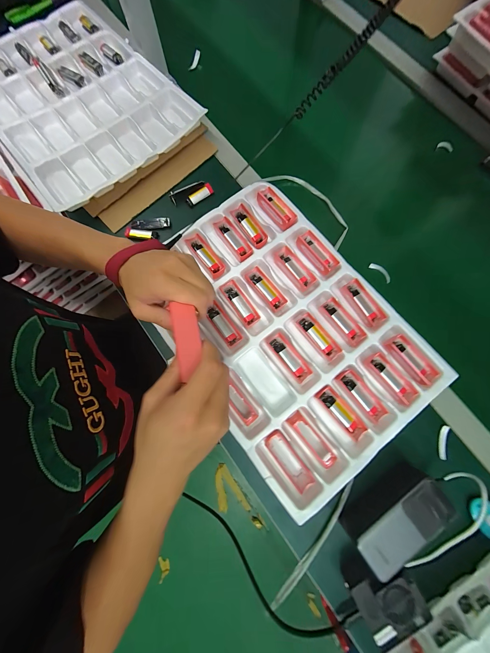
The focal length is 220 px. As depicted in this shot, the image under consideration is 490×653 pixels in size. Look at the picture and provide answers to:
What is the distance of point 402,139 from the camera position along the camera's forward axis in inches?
24.03

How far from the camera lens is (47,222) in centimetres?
26.9

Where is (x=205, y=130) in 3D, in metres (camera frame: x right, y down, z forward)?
(-0.080, -0.393, 0.439)

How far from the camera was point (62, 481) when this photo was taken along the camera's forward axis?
0.191 metres

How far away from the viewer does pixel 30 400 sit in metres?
0.186

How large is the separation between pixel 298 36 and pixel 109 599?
1.183 meters

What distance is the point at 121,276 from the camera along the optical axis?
0.787 ft

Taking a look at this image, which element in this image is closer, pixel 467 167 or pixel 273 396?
pixel 273 396

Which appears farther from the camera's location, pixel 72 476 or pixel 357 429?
pixel 357 429

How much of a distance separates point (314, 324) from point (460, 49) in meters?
0.603

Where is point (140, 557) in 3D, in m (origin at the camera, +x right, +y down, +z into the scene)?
(-0.102, 0.225, 0.213)

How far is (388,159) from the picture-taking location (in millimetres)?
659

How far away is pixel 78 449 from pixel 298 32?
41.93 inches

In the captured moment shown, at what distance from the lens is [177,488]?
7.89 inches

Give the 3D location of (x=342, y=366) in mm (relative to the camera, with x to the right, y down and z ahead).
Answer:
(149, 62, 335)

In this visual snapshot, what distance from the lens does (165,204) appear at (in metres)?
0.410

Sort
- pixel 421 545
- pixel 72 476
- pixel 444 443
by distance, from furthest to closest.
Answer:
pixel 444 443 > pixel 421 545 > pixel 72 476

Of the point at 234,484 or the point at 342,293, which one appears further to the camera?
the point at 234,484

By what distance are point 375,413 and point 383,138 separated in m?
0.721

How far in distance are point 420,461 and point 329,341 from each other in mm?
222

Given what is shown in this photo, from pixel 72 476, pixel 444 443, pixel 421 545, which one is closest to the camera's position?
pixel 72 476

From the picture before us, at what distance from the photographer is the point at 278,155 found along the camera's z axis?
26.67 inches

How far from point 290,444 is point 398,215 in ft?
2.960
